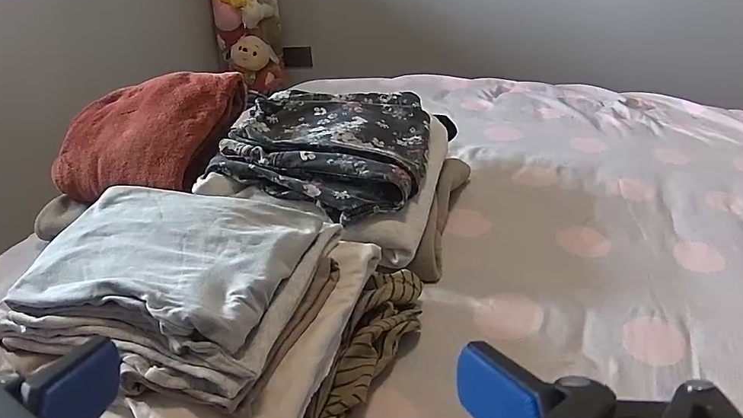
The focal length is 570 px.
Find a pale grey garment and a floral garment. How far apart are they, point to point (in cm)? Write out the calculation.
Pale grey garment: pixel (184, 273), depth ≈ 43.6 cm
Floral garment: pixel (353, 153), depth ≈ 62.0 cm
Offset in the image plane ≈ 18.7 cm
Depth offset = 62.0 − 43.6 = 18.4 cm
Straight-line distance = √(offset in the image plane² + depth offset²) = √(18.7² + 18.4²) = 26.2 cm
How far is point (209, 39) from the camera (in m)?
2.307
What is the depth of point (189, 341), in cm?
37.3
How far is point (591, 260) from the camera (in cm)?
58.7
